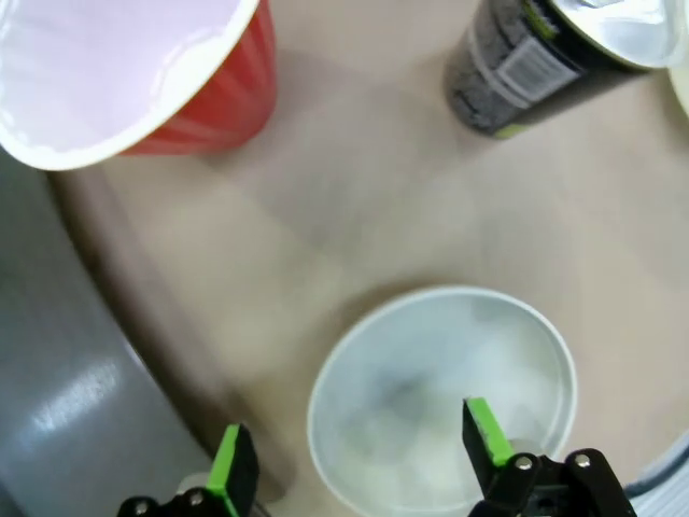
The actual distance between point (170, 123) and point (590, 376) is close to 25.9 centimeters.
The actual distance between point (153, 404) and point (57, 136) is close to 15.1 centimeters.
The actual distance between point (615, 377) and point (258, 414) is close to 23.0 centimeters.
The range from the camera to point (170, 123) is 8.1 centimeters.
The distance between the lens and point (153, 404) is 18.9 centimeters.
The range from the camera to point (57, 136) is 9.2 centimeters.
